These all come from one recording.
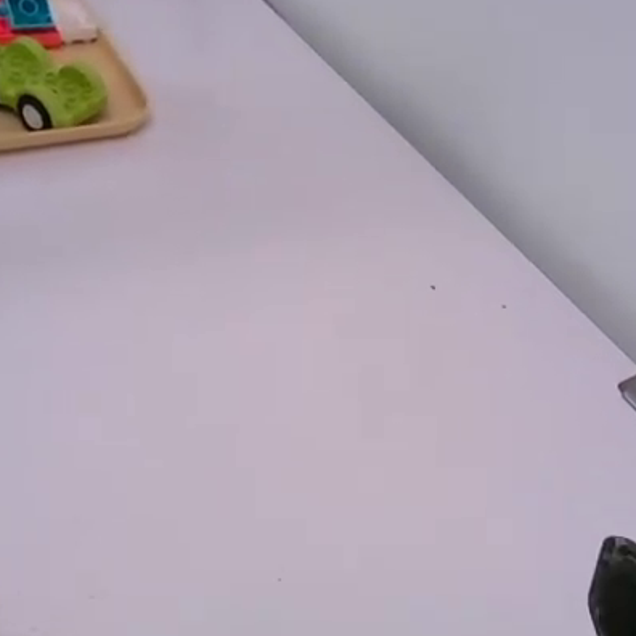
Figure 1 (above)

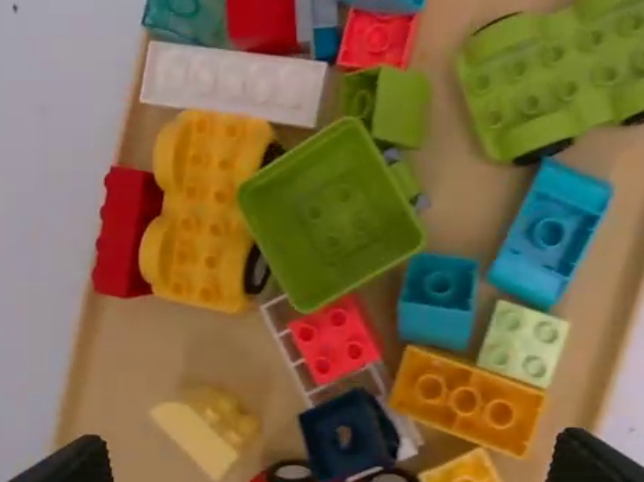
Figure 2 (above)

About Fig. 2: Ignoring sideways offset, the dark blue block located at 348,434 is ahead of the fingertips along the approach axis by 12.0 cm.
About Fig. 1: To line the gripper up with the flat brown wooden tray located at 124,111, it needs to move 12.2 cm left.
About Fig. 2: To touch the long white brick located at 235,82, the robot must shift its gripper 4.8 cm left, 3.5 cm up and 21.9 cm forward.
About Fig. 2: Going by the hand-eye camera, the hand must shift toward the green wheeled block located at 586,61 up.
